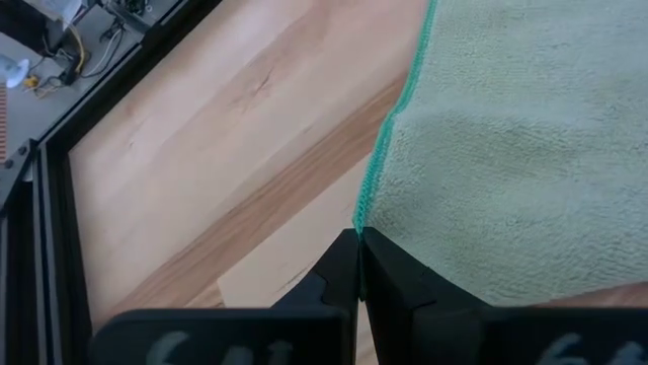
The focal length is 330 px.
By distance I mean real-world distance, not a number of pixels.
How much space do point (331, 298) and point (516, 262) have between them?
101 mm

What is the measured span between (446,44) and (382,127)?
0.195 feet

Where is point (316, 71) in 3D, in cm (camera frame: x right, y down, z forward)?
(-0.7, -7.6, 21.7)

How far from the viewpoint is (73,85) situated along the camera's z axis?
2.416m

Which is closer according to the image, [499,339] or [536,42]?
[499,339]

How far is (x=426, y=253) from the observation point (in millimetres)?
143

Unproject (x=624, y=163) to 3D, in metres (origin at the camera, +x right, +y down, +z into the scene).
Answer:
(0.115, -0.009, 0.126)

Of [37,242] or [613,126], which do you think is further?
[37,242]

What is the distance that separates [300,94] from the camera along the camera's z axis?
215mm

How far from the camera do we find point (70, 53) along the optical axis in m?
2.505

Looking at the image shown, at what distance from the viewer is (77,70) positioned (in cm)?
245.5

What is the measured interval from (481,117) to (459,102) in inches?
0.55

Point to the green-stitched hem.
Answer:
(367, 215)

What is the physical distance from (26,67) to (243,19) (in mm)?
3583

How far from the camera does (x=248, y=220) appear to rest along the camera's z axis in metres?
0.198

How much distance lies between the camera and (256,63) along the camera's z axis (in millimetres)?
245

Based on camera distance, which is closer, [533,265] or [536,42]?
[533,265]

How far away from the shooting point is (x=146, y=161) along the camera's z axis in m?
0.263
